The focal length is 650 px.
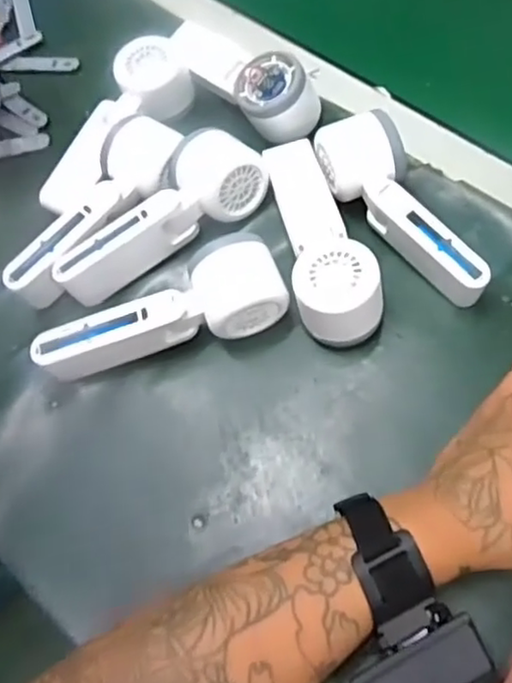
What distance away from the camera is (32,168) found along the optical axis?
556mm

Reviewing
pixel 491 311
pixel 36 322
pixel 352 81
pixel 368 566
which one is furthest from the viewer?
pixel 352 81

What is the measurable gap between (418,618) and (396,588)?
0.101ft

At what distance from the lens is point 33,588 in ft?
1.386

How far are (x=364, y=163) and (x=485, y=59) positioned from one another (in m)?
0.489

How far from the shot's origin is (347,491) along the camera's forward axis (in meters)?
0.422

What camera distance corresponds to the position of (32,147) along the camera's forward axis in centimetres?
55.9

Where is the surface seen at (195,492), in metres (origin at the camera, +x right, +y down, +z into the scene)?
(-0.035, 0.091, 0.439)

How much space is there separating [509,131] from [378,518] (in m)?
0.670

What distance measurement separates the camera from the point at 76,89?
57.7 centimetres

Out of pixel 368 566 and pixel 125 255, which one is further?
pixel 125 255

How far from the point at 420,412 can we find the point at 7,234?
34.6cm

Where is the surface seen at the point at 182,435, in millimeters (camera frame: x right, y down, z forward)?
(-46, 57, 452)

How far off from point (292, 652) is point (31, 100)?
478 mm

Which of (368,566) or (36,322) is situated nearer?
(368,566)

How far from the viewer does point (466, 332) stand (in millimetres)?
449

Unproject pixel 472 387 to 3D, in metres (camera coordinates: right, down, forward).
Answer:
(0.147, 0.028, 0.435)

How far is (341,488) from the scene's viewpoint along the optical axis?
1.386 feet

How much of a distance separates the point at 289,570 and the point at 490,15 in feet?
2.406

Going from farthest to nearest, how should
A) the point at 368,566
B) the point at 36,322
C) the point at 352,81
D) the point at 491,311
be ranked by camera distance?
the point at 352,81
the point at 36,322
the point at 491,311
the point at 368,566

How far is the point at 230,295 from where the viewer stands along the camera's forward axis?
0.442 metres

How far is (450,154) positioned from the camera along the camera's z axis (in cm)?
49.4
